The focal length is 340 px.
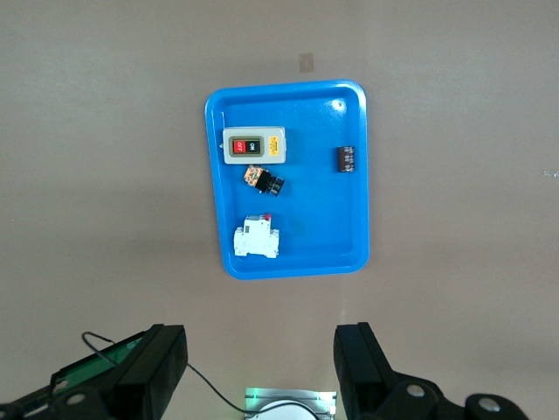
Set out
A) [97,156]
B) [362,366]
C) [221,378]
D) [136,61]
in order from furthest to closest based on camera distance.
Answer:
[221,378], [97,156], [136,61], [362,366]

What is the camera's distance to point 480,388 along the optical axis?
711 millimetres

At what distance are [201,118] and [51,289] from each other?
17.68 inches

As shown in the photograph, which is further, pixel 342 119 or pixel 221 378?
pixel 221 378

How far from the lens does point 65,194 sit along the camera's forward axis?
2.014 feet

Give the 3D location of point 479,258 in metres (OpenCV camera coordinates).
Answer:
(0.376, 0.085, 0.641)

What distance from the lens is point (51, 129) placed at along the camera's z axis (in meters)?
0.586

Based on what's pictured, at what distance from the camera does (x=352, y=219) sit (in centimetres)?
61.9

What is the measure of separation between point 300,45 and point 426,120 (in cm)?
24.8

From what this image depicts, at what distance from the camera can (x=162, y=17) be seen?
54.3 cm

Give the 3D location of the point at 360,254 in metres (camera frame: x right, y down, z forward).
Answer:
(0.141, 0.073, 0.614)

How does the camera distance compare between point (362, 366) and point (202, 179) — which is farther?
point (202, 179)

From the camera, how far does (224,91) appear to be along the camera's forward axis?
54.4cm

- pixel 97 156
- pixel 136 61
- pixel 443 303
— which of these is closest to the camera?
pixel 136 61

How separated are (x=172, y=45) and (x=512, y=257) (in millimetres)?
722

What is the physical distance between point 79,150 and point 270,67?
0.366 metres

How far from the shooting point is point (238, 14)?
0.542 m

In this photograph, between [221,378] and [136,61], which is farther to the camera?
[221,378]

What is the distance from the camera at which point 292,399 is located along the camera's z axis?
719 millimetres

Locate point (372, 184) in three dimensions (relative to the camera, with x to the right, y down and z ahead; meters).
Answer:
(0.162, -0.053, 0.608)

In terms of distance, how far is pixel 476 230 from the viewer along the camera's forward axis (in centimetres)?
62.8

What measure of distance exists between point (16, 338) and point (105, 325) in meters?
0.189

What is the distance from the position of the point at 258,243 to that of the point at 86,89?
392 millimetres
